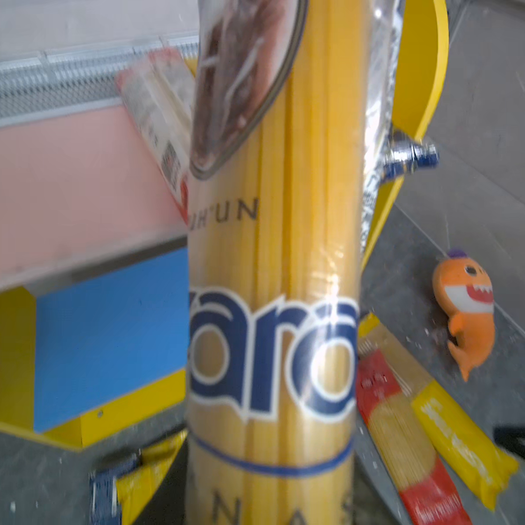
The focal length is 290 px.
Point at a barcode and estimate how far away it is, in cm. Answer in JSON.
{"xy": [169, 157], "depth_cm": 22.0}
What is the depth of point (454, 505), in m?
0.42
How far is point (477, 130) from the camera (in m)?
0.64
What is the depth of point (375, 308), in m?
0.65
